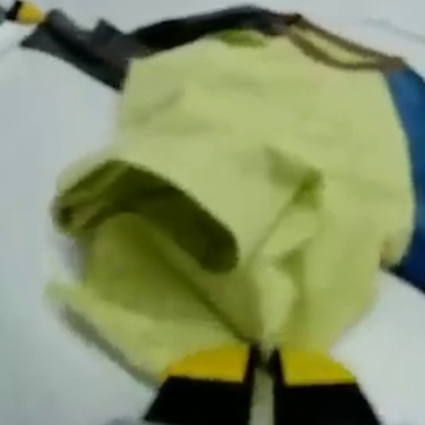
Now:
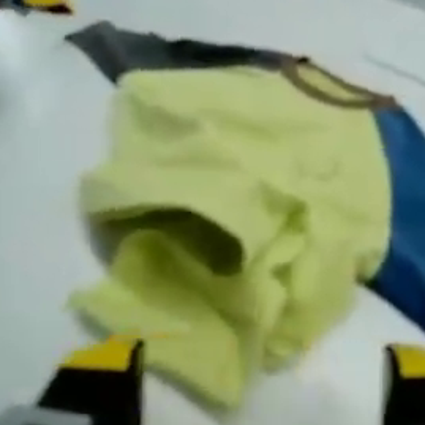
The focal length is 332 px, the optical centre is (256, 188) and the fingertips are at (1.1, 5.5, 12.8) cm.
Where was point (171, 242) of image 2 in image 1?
[156, 228]
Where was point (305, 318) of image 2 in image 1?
[325, 314]
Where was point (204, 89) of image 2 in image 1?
[196, 57]
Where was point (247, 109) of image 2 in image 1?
[245, 75]
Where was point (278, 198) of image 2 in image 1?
[290, 169]
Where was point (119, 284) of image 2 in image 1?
[102, 279]
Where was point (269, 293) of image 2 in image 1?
[274, 287]
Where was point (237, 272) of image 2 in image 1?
[236, 263]
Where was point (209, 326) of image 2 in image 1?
[206, 329]
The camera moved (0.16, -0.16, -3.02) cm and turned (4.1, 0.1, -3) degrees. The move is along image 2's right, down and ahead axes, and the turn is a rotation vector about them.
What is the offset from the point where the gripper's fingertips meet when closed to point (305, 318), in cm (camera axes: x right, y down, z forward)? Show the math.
Match in image 1: (325, 314)
Lens distortion: significant, but it mostly cancels in the depth
With the camera's turn undone = (325, 314) rotated by (-4.1, -0.1, 3) degrees = (319, 346)
Parallax in y = 346 − 318 = 28 px
Pixels from centre = 346 − 188 = 158 px
Depth = (focal length × move down − pixels from centre × move ahead) ÷ parallax = (332 × (-0.16) − 158 × (-3.02)) ÷ 28 = (-53.12 − (-477.16)) ÷ 28 = 424.04 ÷ 28 = 15.1 cm
Right of the camera ≈ 2.4 cm
Down from the camera ≈ 6.3 cm
From the fingertips = (right, down, depth) − fingertips = (2.4, 6.3, 15.1) − (1.1, 5.5, 12.8) = (1.3, 0.8, 2.3) cm
Would closing now pinch that exact spot? no
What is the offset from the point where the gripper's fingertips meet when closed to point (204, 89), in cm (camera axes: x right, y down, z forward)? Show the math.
Match in image 1: (196, 57)
Lens distortion: too large to triangulate
Depth by eye ≈ 32.5 cm
Right of the camera ≈ -5.3 cm
Down from the camera ≈ -10.2 cm
From the fingertips = (right, down, depth) − fingertips = (-5.3, -10.2, 32.5) − (1.1, 5.5, 12.8) = (-6.4, -15.7, 19.7) cm
Would closing now pinch that exact spot? no
